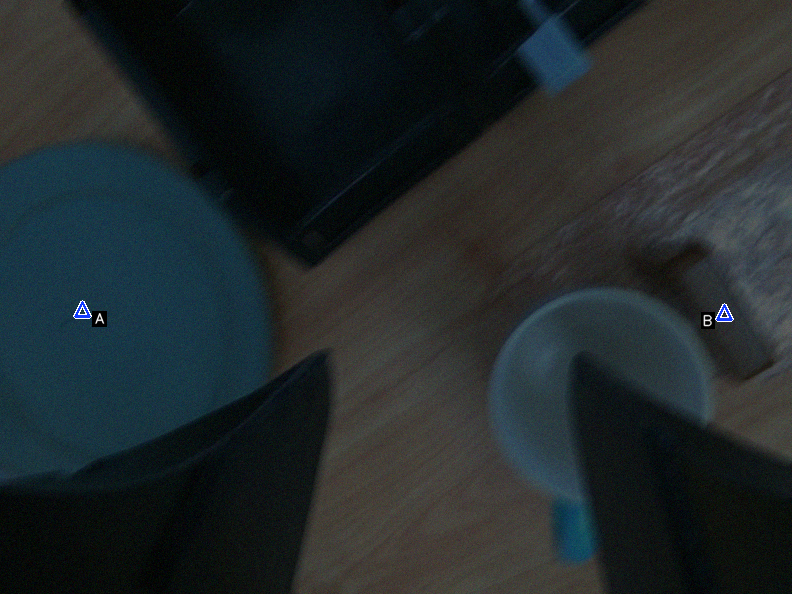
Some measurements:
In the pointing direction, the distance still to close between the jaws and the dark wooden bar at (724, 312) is 52 mm.
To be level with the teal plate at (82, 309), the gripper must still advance 122 mm.
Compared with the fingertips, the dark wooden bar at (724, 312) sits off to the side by 110 mm to the right.
